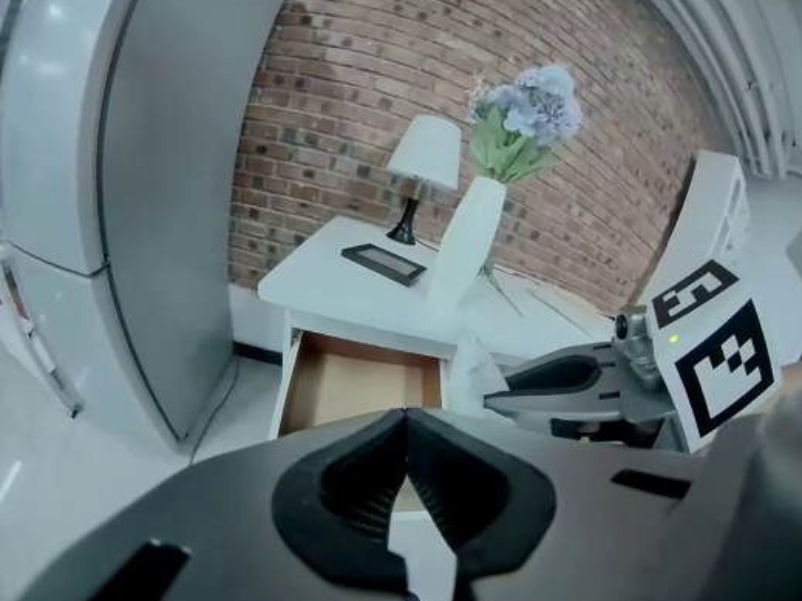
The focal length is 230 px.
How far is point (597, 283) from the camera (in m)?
1.045
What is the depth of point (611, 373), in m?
0.121
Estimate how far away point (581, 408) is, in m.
0.110
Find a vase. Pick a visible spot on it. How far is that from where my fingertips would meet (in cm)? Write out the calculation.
Where the fingertips would meet: pixel (414, 407), depth ≈ 11.0 cm
Vase: pixel (468, 238), depth ≈ 32.6 cm
Ahead = object depth - fingertip depth = 32.6 - 11.0 = 21.6 cm
Right of the fingertips ≈ 9.5 cm
Down from the fingertips ≈ -14.3 cm
Straight-line distance = sqrt(ahead^2 + right^2 + down^2) = sqrt(21.6^2 + 9.5^2 + (-14.3)^2) = 27.6 cm
